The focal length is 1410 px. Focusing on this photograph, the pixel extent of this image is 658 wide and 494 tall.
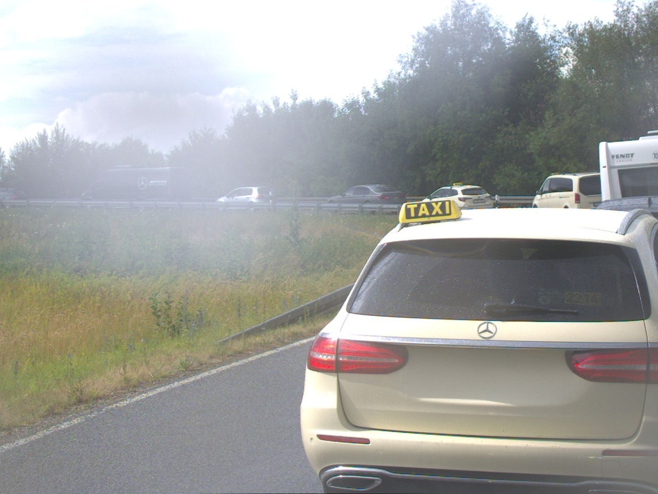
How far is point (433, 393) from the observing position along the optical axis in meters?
5.51

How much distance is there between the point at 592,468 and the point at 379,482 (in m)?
0.85

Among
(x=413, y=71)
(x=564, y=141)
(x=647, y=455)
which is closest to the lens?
(x=647, y=455)

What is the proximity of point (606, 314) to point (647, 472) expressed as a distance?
0.63 meters

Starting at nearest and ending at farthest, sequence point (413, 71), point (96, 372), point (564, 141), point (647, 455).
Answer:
point (647, 455) → point (96, 372) → point (564, 141) → point (413, 71)

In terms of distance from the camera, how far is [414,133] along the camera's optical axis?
7744 centimetres

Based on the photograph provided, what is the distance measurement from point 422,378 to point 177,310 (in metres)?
14.6

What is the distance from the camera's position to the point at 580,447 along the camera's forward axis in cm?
557

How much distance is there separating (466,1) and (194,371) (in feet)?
224

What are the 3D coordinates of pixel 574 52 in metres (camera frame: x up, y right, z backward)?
(10.88, 13.83, -79.61)

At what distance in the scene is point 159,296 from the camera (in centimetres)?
2305

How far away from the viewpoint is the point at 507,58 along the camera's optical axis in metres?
76.6

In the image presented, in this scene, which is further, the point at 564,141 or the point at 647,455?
the point at 564,141

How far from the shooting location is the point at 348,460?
577cm

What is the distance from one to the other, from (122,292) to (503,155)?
5148cm

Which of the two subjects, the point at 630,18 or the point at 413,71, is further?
the point at 413,71

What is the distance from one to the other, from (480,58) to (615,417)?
73240 mm

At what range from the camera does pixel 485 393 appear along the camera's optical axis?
217 inches

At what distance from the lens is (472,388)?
5.66m

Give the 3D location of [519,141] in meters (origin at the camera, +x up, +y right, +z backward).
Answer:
(5.34, 9.70, -72.05)

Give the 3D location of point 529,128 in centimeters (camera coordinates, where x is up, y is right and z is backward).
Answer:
(606, 1031, -7270)

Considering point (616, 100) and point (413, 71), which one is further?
point (413, 71)

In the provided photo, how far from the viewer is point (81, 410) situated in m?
10.4
